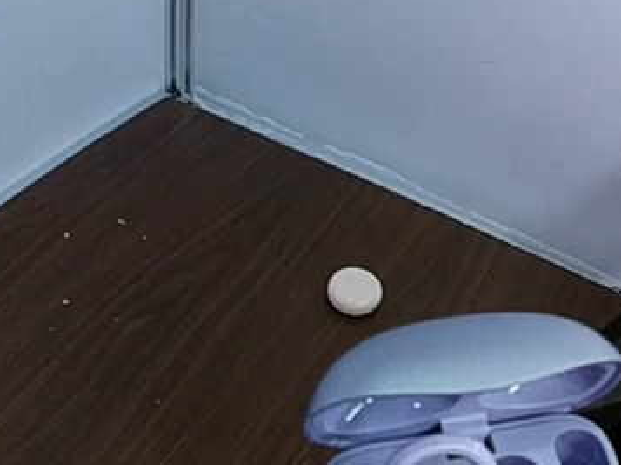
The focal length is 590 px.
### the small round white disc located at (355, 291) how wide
The small round white disc located at (355, 291): about 1.9 in.

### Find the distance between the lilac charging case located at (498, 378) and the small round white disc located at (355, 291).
I get 16.8 in.

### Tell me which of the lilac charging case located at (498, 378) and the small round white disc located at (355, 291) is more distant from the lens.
The small round white disc sits farther back.

